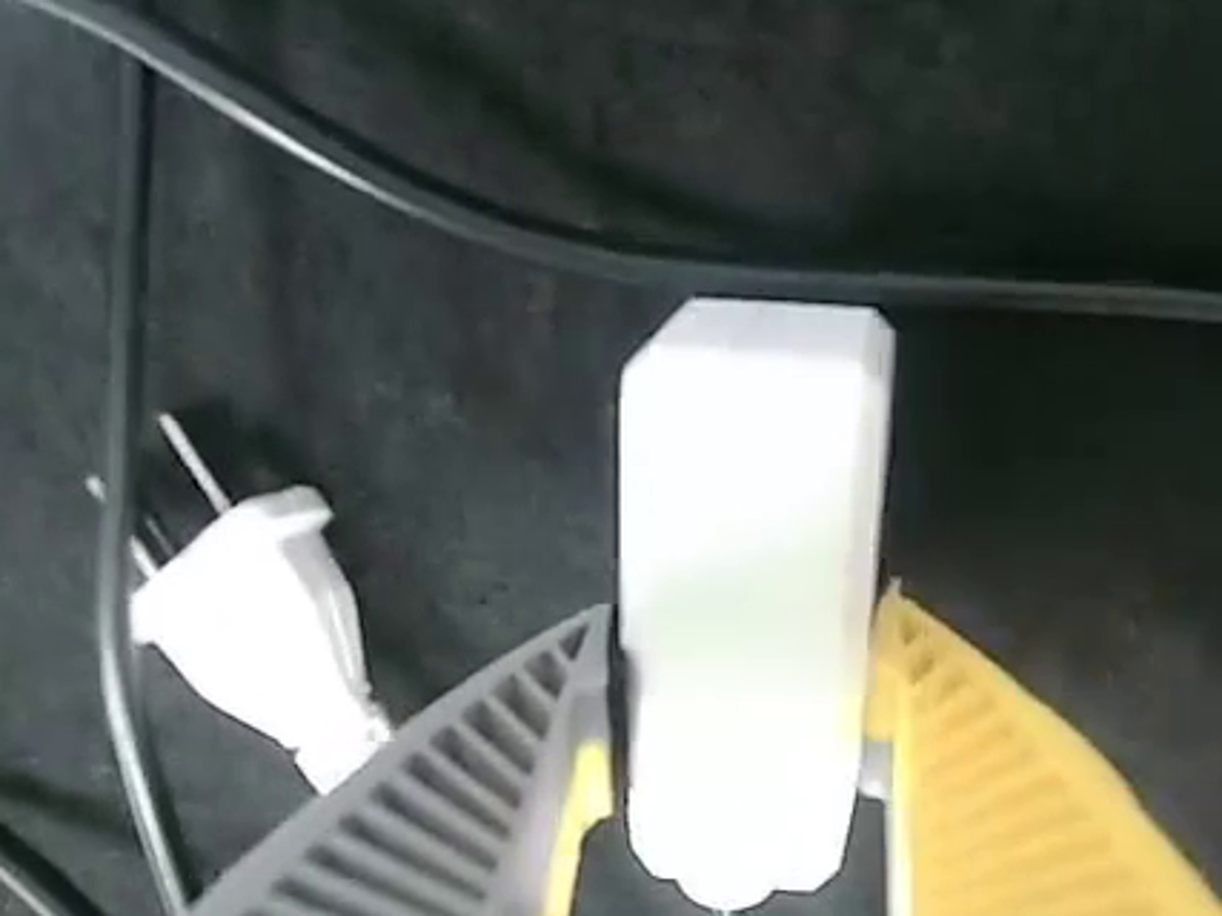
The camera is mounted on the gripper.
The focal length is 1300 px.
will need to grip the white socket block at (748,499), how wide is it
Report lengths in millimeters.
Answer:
22
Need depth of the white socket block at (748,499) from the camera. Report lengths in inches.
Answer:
4.3
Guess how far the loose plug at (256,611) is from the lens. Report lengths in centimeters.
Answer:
14.4
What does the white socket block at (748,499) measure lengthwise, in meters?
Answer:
0.056
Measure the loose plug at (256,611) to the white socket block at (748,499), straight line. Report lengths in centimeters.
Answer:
6.5
